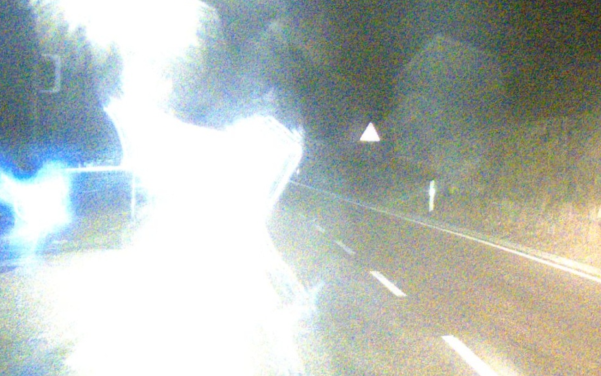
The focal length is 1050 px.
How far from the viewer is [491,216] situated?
25447mm

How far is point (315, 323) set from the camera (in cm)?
1020

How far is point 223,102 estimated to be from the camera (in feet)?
88.8

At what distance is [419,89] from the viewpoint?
51.1 metres

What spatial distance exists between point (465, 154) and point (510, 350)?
21.8m

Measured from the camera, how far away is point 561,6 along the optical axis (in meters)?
31.1

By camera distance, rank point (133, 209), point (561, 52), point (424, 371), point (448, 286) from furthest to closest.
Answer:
point (561, 52) → point (133, 209) → point (448, 286) → point (424, 371)

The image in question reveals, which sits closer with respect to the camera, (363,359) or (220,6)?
(363,359)

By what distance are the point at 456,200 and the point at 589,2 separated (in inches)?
264

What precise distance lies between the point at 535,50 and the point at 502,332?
26817mm

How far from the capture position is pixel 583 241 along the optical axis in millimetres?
18825

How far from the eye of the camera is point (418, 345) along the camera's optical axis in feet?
29.2

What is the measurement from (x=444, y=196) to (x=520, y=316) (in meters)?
20.3

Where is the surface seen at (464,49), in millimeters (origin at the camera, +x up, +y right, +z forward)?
(5427, 6789, 43056)

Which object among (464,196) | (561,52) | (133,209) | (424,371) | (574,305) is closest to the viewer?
(424,371)

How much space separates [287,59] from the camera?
45006 millimetres

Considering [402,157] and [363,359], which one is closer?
[363,359]

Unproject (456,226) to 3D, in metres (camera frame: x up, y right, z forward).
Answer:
(-0.90, 3.79, 25.39)

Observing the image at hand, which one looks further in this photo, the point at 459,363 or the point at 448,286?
the point at 448,286

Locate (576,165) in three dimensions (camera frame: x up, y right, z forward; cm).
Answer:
(42, 542, 2041)

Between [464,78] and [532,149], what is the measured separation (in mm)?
23187

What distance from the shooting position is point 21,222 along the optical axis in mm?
18779

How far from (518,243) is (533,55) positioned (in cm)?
2165
